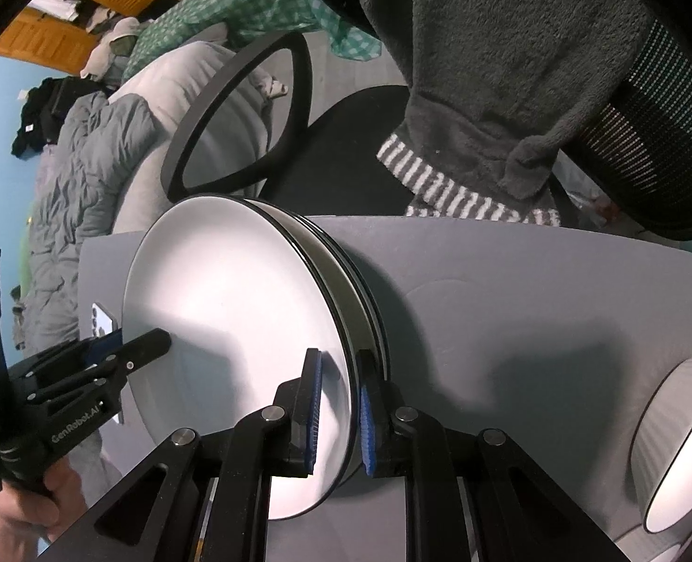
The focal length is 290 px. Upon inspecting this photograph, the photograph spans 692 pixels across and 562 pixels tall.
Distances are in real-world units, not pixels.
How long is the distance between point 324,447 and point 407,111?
0.354 m

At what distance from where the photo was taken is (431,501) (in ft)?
0.146

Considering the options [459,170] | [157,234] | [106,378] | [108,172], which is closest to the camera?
[106,378]

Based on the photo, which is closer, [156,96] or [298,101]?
[298,101]

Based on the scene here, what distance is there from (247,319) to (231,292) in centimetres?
1.7

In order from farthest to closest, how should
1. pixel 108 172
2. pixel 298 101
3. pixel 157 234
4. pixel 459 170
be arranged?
1. pixel 108 172
2. pixel 298 101
3. pixel 459 170
4. pixel 157 234

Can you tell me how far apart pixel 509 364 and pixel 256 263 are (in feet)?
0.426

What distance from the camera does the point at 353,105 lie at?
1.156ft

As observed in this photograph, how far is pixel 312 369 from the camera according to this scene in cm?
10.0

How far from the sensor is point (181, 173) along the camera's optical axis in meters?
0.294

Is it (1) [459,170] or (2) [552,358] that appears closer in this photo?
(2) [552,358]

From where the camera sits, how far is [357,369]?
10.1 centimetres

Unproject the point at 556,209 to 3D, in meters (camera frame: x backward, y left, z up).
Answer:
(-0.247, -0.228, 0.078)

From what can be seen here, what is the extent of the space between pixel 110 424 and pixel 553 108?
0.625 m

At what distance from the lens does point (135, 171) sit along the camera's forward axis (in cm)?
57.1

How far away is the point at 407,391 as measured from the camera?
0.137m

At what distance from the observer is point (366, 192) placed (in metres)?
0.349

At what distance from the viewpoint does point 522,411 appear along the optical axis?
11.6cm

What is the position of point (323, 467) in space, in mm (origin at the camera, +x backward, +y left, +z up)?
(-109, 10, -83)

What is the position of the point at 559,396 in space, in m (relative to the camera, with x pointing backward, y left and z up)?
(-0.109, -0.109, -0.058)

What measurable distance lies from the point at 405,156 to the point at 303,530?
1.283 ft

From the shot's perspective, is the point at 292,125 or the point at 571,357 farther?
the point at 292,125

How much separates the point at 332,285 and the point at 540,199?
273 mm
